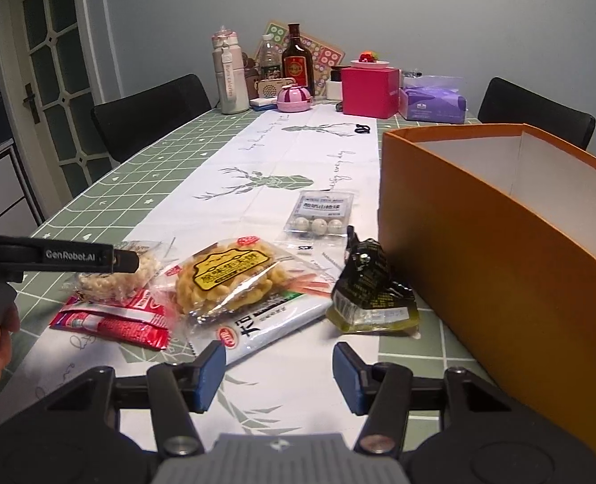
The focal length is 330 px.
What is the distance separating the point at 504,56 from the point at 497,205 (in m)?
1.021

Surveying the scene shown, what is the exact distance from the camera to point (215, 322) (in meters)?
0.234

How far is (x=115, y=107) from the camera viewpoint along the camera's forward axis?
0.720 meters

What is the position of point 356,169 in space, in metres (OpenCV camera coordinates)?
(0.085, -0.106, 0.480)

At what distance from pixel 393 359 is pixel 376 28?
3.293 ft

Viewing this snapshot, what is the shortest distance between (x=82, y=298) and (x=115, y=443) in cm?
27.3

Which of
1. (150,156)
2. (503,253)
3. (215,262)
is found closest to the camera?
(503,253)

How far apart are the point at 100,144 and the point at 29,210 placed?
689 millimetres

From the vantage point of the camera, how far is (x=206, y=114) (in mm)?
918

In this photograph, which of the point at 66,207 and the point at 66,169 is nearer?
the point at 66,207

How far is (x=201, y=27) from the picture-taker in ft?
3.119

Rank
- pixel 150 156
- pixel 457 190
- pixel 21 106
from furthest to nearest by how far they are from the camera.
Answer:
1. pixel 21 106
2. pixel 150 156
3. pixel 457 190

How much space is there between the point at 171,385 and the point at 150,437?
0.138 m

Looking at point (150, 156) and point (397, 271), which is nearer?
point (397, 271)

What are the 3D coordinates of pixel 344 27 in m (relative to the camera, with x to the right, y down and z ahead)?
(0.150, -0.672, 0.882)

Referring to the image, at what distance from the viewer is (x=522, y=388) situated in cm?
15.8

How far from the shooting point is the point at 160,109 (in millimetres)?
830

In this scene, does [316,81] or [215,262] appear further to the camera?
[316,81]

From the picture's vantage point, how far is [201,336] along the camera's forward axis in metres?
0.230

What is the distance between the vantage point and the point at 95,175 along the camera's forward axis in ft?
5.043

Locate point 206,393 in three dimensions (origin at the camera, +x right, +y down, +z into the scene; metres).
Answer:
(-0.028, 0.046, 0.092)

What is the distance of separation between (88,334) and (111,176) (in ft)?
1.401

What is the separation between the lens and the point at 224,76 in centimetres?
80.6
